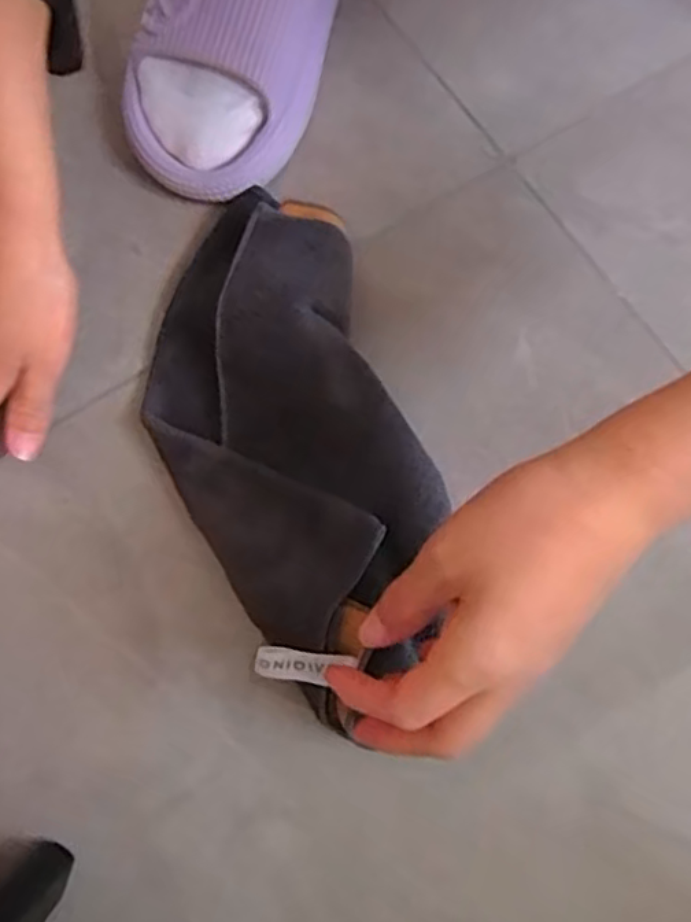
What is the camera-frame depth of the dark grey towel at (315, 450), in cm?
39.6
